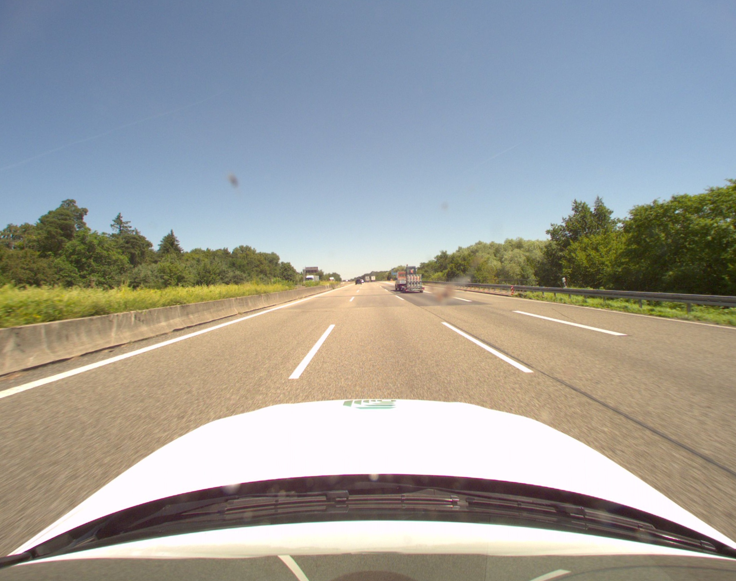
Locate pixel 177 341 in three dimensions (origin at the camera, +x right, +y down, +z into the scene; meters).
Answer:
(-5.00, 1.32, 8.57)

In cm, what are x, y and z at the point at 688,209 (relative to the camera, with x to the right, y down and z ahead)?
(1505, -381, 1537)

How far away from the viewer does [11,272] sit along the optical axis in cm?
4883

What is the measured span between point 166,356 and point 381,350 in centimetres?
454

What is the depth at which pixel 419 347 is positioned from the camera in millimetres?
7273

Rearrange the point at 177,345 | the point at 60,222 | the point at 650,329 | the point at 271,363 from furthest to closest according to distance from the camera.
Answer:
the point at 60,222
the point at 650,329
the point at 177,345
the point at 271,363

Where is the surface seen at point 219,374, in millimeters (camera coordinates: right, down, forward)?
(-2470, 1372, 5436)

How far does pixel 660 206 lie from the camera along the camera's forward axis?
16.0 metres

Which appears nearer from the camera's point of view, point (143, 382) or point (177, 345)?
point (143, 382)

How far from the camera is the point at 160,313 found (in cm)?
986

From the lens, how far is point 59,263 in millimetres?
56521

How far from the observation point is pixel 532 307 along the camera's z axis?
602 inches

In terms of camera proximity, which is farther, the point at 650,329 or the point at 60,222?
the point at 60,222

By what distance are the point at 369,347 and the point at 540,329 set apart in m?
5.16

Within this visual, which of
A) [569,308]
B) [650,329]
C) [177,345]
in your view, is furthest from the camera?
[569,308]

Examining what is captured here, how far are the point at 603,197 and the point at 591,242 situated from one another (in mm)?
4724

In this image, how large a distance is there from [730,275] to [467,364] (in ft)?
49.8

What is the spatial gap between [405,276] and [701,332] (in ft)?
104

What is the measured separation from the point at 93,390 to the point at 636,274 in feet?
81.3

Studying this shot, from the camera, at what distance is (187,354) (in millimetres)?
6980

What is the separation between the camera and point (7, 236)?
74057 millimetres

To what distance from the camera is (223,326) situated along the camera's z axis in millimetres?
11281

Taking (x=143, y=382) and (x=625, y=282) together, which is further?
(x=625, y=282)
